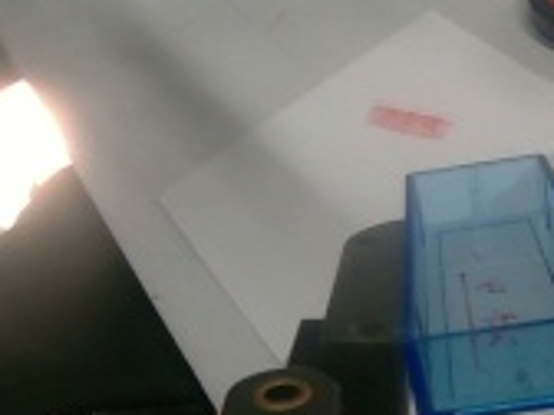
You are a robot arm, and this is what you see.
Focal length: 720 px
camera to the point at x=77, y=156 distance pls
Use cm. No need to be exact. Digits only. 34
the camera and the point at x=433, y=331 more than 20 cm apart? (yes/no) no
I need to know which is nearer the camera, the point at x=466, y=205 or the point at x=57, y=149. point at x=466, y=205
Which of these two is further from the camera: the point at x=357, y=18, the point at x=344, y=383? point at x=357, y=18
